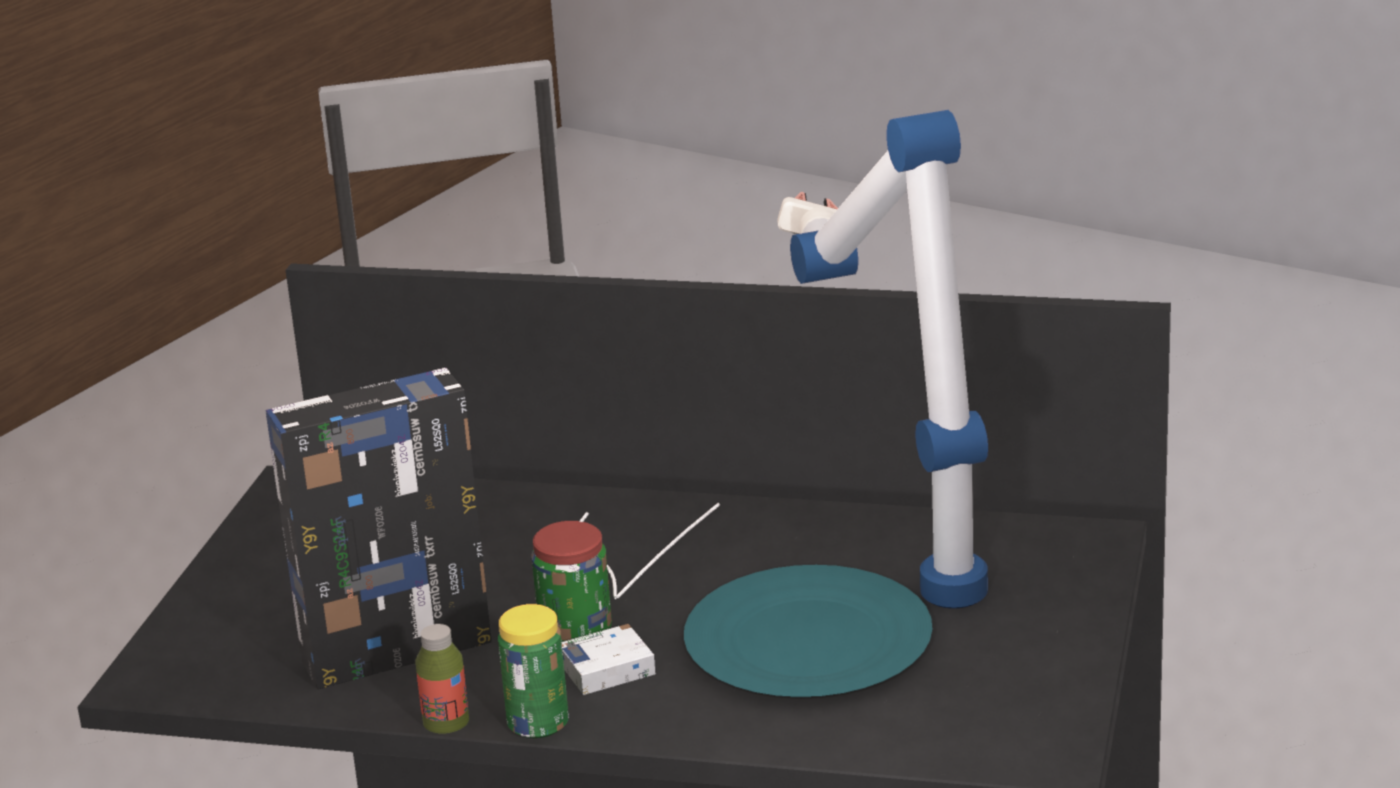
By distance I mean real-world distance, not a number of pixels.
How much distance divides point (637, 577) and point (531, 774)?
0.712m

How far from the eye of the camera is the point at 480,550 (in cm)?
279.8

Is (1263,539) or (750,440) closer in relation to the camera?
(750,440)

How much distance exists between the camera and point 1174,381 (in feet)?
17.683

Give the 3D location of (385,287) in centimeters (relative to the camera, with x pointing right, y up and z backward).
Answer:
(-38.9, 13.2, -328.0)

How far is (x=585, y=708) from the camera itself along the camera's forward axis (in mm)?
2725

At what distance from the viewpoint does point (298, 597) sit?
2.766 m

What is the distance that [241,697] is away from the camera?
9.125ft

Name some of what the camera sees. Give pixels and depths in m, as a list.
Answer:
- jar (532, 671): 2.639 m

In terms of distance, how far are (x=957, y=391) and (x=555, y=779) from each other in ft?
3.475

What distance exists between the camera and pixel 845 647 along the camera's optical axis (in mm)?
2793

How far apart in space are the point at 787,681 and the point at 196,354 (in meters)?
3.290

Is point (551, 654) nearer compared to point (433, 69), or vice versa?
point (551, 654)

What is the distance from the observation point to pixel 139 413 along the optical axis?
5.532 metres

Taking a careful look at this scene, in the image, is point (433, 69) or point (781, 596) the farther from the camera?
point (433, 69)

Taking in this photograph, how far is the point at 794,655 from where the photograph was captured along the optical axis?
9.137 ft

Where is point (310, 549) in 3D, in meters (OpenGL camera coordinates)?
(-0.399, -0.159, -2.715)

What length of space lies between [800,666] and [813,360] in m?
0.534
